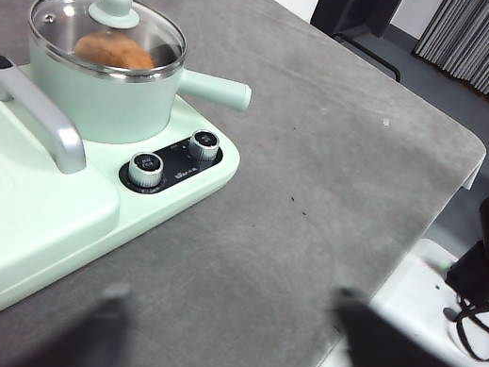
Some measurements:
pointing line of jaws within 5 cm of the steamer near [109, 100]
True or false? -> False
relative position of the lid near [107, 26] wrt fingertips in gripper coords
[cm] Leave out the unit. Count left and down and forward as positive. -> (+12.5, -8.2, +35.1)
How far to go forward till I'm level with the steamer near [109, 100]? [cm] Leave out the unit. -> 31.9
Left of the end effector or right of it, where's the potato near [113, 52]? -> left
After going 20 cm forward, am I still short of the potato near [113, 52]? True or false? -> True
